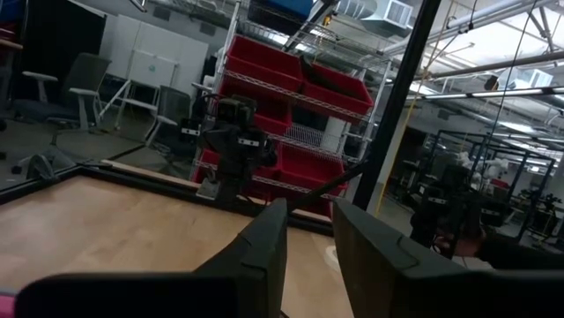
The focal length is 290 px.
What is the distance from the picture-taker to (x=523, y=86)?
4.404 metres

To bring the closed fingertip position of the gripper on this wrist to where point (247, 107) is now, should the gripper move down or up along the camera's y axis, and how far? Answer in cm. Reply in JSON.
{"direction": "up", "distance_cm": 13.8}

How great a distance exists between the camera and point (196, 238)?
1.890ft

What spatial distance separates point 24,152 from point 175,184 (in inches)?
113.79

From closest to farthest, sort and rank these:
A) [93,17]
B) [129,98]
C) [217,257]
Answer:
[217,257] → [93,17] → [129,98]

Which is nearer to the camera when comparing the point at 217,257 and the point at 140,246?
the point at 217,257

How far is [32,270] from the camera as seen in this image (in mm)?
362

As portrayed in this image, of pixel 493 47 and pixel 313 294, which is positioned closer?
pixel 313 294

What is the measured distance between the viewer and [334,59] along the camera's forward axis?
3.987 m

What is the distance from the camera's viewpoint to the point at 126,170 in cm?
78.4

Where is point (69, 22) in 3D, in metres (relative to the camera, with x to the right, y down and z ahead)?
(-2.815, -1.818, 3.697)

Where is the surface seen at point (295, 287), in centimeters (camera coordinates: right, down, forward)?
(2.1, 22.6, 50.9)

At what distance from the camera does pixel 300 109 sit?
7.978 ft

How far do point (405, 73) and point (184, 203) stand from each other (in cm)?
66.9

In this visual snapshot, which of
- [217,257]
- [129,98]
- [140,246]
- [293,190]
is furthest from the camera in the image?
[129,98]

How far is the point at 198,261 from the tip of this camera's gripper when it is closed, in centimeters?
44.7

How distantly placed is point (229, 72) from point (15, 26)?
3.337m

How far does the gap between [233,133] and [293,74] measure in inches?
69.93

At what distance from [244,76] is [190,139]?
5.108 feet

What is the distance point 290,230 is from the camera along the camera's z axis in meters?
0.776

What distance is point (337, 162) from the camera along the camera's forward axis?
240.7 cm

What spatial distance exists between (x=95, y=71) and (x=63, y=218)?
2778 mm

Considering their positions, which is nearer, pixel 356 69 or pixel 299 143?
pixel 299 143

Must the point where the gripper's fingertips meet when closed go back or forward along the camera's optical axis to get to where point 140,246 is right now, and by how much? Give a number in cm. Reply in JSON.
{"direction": "forward", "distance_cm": 37.6}

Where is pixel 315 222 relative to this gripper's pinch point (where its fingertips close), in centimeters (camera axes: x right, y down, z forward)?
(8.7, 16.4, 74.9)

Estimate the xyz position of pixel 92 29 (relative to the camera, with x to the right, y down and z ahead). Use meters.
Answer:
(-2.679, -1.839, 3.940)

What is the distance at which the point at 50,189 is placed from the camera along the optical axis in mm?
589
